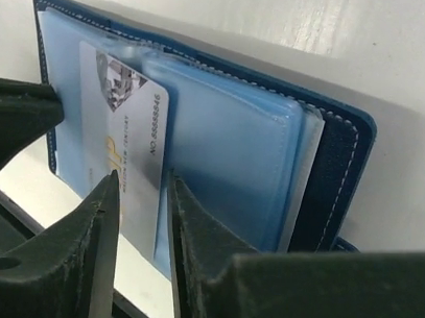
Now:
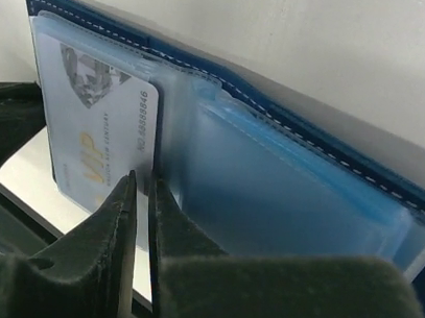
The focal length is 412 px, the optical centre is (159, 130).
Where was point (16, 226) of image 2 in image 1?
[15, 237]
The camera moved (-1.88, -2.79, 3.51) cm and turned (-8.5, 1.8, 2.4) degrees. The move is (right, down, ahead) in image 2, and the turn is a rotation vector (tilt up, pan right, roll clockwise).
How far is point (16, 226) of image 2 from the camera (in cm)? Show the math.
Match in image 1: (15, 237)
Lens distortion: small
With the camera's turn undone = (15, 237) rotated by (8.5, -1.8, -2.4) degrees = (8, 181)
Disparity in y = 181 - 226 = -45 px
Pixels from centre = 181 - 130 = 51 px
Depth = (focal length * move down - pixels from centre * move ahead) / disparity = (412 * (-2.79) - 51 * 3.51) / (-45) = (-1149.48 - 179.01) / (-45) = -1328.49 / (-45) = 29.5 cm
